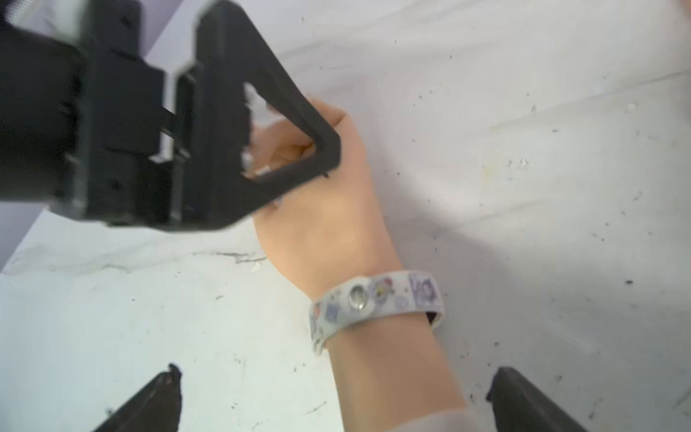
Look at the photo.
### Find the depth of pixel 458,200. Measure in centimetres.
Roughly 19 centimetres from the viewpoint.

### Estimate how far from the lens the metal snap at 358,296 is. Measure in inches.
It's roughly 6 inches from the lens.

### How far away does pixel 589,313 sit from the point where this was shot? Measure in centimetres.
It's 15 centimetres away.

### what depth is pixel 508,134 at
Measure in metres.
Close to 0.19 metres.

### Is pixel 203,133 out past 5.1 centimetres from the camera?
Yes.

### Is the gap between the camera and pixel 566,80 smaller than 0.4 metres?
Yes.

